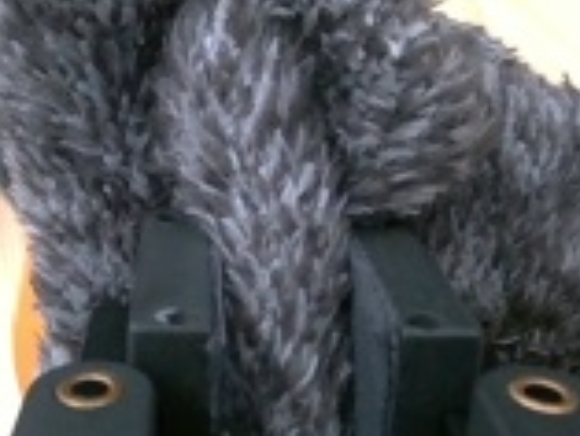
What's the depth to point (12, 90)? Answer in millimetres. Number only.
87
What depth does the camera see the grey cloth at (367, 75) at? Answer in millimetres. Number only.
92
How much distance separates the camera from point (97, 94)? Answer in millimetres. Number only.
88
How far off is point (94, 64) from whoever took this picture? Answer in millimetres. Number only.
87
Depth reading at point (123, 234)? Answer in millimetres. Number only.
93
